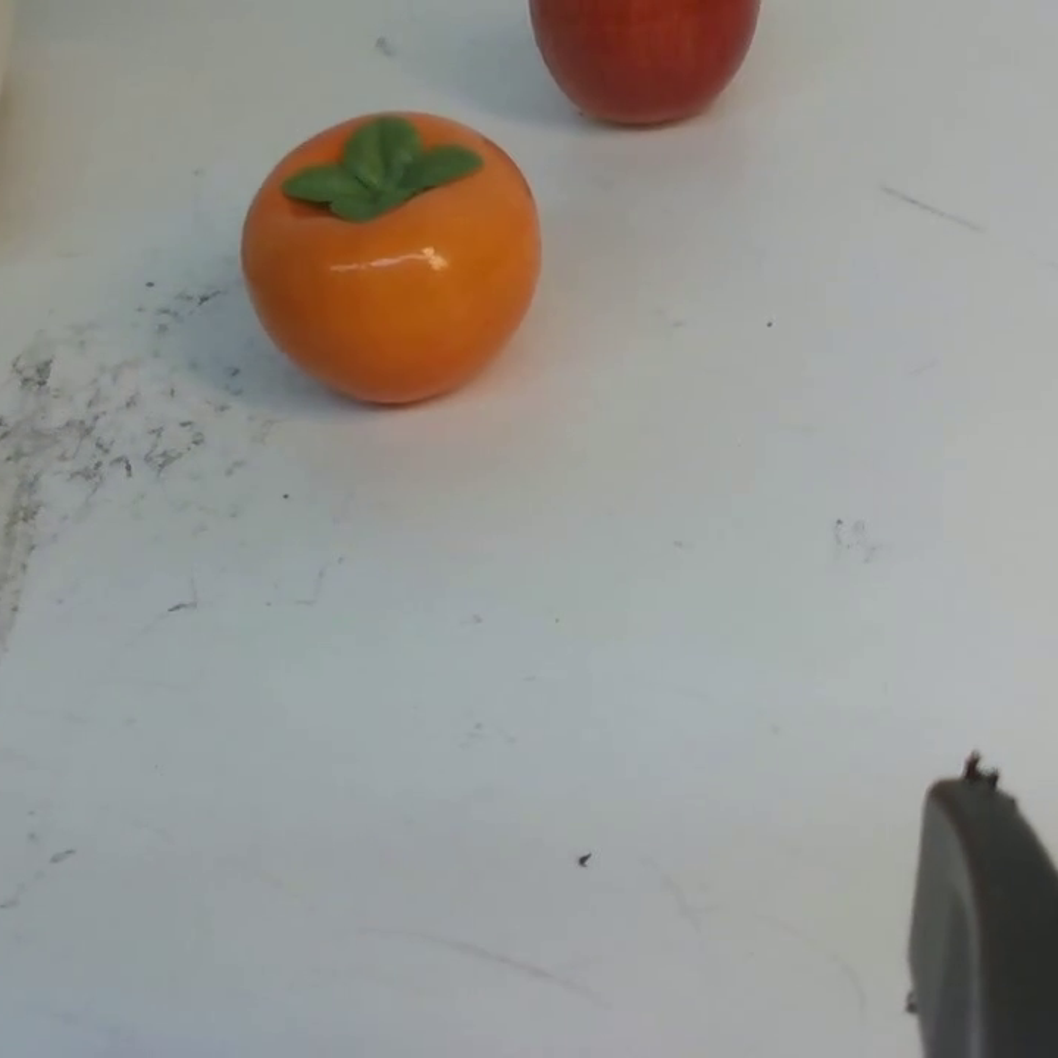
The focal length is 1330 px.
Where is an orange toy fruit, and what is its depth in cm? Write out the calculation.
Pixel: (388, 229)
Opposite edges: (311, 374), (473, 131)
Size in pixels = sqrt((473 - 311)^2 + (374 - 131)^2) = 292 px
Real size: about 8.2 cm
Distance = focal length * real size / size in pixels = 1330 * 8.2 / 292 = 37.3 cm
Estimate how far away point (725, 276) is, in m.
0.411
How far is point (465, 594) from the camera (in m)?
0.323
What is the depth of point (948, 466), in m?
0.333
